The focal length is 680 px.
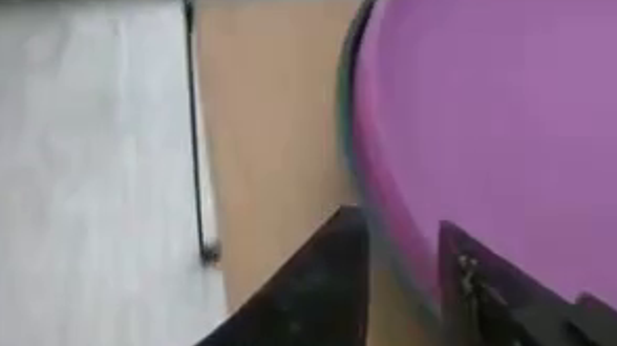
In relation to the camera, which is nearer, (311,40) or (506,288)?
(506,288)

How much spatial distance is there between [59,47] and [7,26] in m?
0.041

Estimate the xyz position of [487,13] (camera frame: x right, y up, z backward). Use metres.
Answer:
(0.051, 0.045, -0.186)

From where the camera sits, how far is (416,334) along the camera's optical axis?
0.481ft

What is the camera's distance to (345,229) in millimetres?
96

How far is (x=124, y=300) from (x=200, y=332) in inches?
1.49

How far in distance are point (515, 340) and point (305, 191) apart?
10.2 cm

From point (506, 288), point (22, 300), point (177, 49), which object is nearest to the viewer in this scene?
point (506, 288)

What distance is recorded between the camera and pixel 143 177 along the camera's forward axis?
0.360m

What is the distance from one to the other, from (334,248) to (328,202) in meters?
0.080

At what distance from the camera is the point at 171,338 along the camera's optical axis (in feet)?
0.997

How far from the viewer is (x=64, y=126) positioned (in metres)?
0.378

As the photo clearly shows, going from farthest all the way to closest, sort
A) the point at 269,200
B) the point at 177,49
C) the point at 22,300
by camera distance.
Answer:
1. the point at 177,49
2. the point at 22,300
3. the point at 269,200

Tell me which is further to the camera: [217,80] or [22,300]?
[22,300]

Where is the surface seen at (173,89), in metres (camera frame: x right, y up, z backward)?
(-0.081, 0.051, -0.405)

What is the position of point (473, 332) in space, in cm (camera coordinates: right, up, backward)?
(2.0, -2.0, -8.5)

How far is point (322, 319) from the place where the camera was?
70 millimetres

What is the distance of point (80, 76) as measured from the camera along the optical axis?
40.5cm

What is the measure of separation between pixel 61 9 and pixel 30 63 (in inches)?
2.22

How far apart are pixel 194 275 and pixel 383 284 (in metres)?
0.187

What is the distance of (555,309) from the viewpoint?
0.071 m

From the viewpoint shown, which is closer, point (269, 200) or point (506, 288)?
point (506, 288)

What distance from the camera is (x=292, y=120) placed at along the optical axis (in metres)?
0.186
